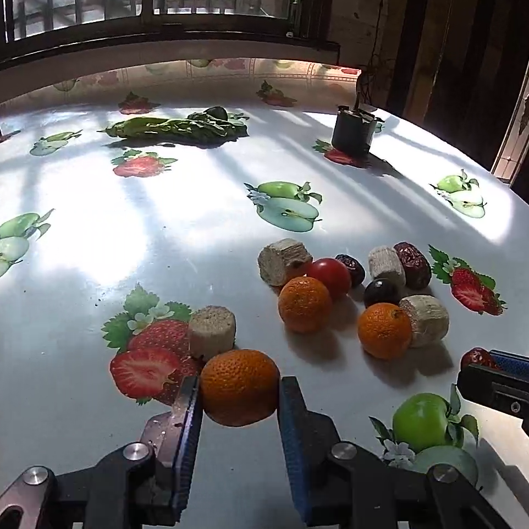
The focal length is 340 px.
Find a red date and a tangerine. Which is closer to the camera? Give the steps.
Red date: pixel (412, 264), depth ≈ 23.5 cm
Tangerine: pixel (240, 387), depth ≈ 11.3 cm
Depths: 11.3 < 23.5
Answer: tangerine
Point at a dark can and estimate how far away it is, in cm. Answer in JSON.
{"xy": [354, 132], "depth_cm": 40.0}
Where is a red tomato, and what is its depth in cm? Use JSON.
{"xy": [331, 275], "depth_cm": 21.5}
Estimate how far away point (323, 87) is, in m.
0.595
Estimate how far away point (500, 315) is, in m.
0.233
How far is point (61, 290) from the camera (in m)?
0.219
